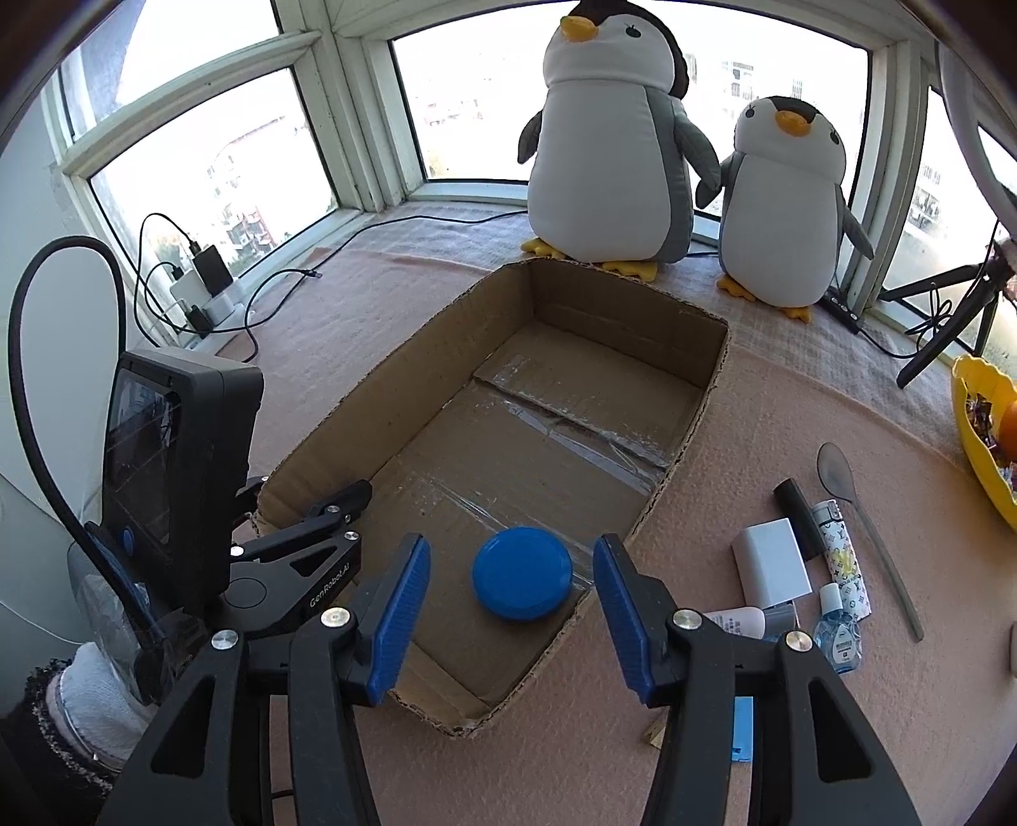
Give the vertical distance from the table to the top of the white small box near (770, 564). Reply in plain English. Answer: It reaches 23 mm.
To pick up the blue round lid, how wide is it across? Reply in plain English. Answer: 49 mm wide.
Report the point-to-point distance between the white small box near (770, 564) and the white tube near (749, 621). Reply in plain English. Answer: The distance is about 35 mm.
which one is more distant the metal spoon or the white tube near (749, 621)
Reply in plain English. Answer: The metal spoon is farther.
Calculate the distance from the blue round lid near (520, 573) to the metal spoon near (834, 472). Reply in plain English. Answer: 221 mm or so.
